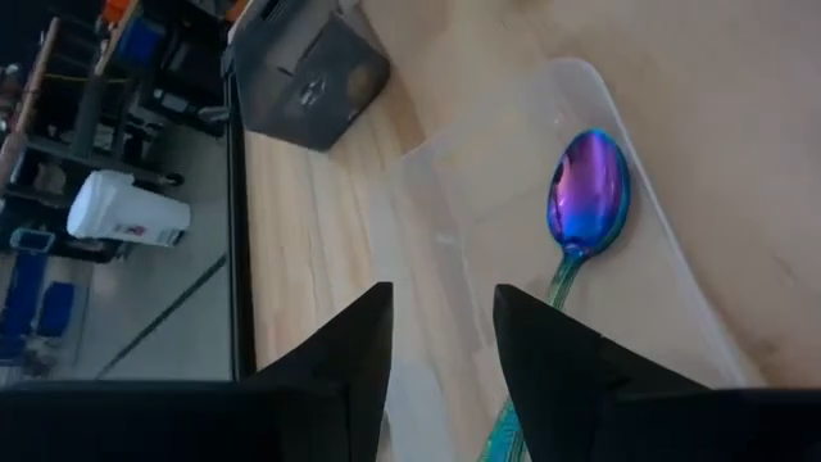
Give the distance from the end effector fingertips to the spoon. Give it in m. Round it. 0.14
